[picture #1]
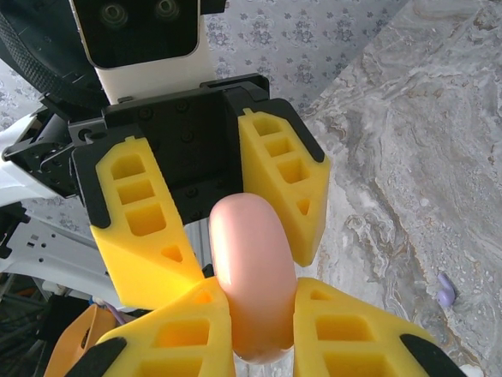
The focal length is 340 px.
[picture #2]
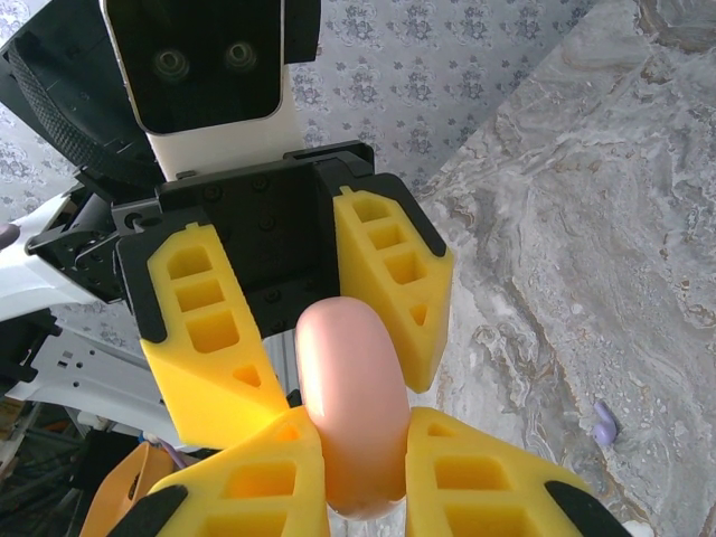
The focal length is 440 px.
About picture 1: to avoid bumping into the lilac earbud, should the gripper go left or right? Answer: Left.
